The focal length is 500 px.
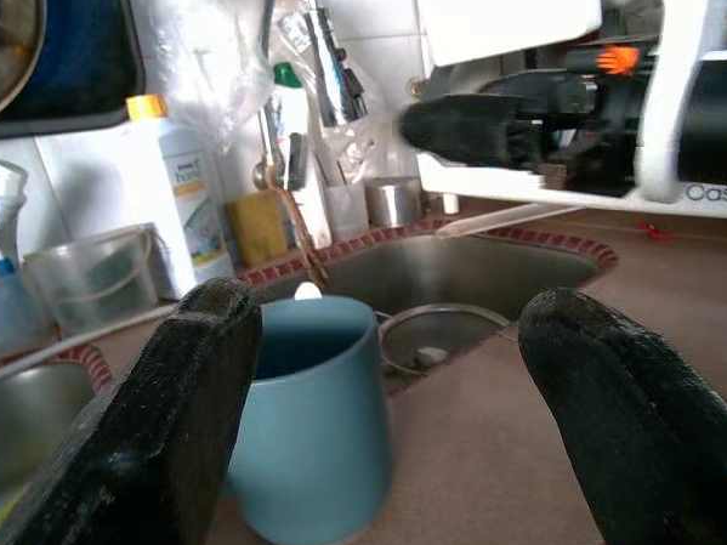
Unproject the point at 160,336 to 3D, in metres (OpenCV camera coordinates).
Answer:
(-0.030, 0.009, 0.071)

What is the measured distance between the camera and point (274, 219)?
2.174ft

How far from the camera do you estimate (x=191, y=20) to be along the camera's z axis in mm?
579

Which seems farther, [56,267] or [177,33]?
[177,33]

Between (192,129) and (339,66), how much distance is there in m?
0.178

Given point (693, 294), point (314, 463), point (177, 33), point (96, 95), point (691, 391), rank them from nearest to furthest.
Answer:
point (691, 391) < point (314, 463) < point (693, 294) < point (96, 95) < point (177, 33)

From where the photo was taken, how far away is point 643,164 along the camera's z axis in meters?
0.144

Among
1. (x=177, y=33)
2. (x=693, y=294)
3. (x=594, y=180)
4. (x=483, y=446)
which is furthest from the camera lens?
(x=177, y=33)

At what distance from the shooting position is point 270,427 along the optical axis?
18.5cm

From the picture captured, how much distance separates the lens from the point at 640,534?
0.069m

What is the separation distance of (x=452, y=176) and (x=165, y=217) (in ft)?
1.248

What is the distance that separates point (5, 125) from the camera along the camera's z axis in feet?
1.579

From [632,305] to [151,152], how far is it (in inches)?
18.57

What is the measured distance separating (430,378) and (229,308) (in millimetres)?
266

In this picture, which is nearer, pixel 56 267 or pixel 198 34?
pixel 56 267

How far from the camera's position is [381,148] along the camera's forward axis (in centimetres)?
73.0

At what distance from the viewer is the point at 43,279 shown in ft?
1.526

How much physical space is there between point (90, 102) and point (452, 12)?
17.27 inches

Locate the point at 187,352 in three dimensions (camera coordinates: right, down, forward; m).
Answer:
(-0.025, 0.011, 0.068)

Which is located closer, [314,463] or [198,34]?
[314,463]

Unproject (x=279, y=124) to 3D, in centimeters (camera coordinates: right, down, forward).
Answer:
(-10.5, -18.6, 60.8)

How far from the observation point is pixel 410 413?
0.300m

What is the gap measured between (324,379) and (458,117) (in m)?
0.113
